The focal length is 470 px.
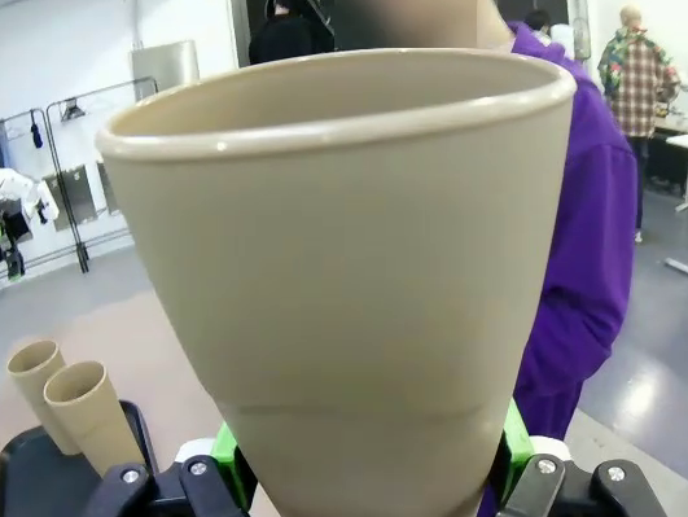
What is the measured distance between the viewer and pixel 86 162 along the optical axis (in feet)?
11.71

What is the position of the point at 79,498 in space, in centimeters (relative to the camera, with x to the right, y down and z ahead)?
(-34.9, 30.7, 48.9)

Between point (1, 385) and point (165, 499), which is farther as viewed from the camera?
point (1, 385)

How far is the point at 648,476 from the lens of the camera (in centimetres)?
129.0

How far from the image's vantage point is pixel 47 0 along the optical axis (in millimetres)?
2955

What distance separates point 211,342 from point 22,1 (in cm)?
441.9

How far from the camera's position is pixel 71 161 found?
3488 mm

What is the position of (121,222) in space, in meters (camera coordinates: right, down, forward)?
(-2.013, -0.332, 3.920)

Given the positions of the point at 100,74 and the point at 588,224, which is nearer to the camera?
the point at 588,224

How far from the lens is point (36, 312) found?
3.02 m

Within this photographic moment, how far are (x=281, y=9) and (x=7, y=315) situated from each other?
301.7 cm

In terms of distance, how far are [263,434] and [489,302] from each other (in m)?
0.05

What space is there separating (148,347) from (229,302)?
850 mm

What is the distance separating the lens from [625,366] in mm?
1922

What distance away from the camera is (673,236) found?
313.0cm

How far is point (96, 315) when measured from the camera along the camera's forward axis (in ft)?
3.19
